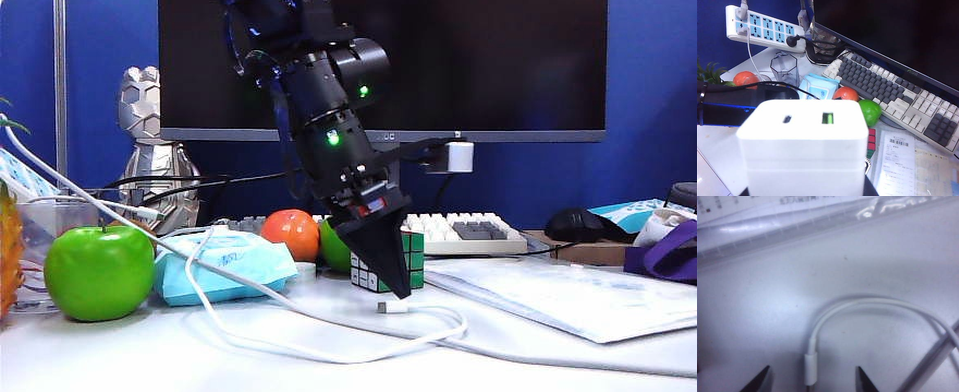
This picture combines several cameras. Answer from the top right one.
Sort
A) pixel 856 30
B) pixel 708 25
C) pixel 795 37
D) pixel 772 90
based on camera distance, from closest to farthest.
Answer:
pixel 772 90
pixel 856 30
pixel 708 25
pixel 795 37

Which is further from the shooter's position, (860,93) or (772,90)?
(860,93)

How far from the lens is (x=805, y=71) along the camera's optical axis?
68.5 centimetres

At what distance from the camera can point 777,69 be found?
0.595 metres

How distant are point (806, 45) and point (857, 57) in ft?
0.693

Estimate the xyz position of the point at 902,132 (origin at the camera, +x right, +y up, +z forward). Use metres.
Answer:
(0.205, -0.099, 0.531)

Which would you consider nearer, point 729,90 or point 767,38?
point 729,90

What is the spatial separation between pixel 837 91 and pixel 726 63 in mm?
418

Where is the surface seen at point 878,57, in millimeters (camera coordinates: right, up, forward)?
(122, 101, 470)

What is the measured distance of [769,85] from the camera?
0.276m

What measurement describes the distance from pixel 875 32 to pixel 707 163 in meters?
0.537

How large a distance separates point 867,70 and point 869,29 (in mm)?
199

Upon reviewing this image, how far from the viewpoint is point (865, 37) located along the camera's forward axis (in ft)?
1.490

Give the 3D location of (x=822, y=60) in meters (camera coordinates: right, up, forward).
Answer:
(-0.027, 0.137, 0.683)

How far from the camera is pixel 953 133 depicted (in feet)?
1.607

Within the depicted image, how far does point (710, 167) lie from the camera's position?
0.483 metres

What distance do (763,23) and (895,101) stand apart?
0.488 m

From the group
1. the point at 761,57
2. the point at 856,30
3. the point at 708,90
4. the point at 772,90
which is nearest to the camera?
the point at 708,90

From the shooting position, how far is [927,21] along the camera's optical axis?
0.335m

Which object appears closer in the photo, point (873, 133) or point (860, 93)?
point (873, 133)

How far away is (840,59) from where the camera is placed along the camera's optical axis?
2.159 ft

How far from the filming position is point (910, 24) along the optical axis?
362mm

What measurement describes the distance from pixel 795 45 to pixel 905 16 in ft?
1.420
